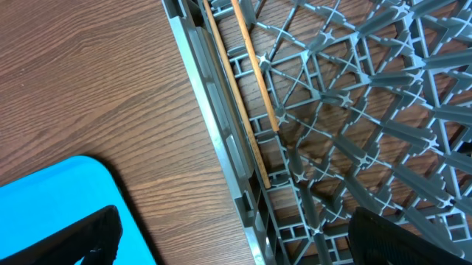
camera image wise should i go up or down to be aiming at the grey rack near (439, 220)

down

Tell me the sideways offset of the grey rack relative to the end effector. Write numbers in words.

twenty-four centimetres to the right

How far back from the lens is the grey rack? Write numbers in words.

twenty-seven centimetres

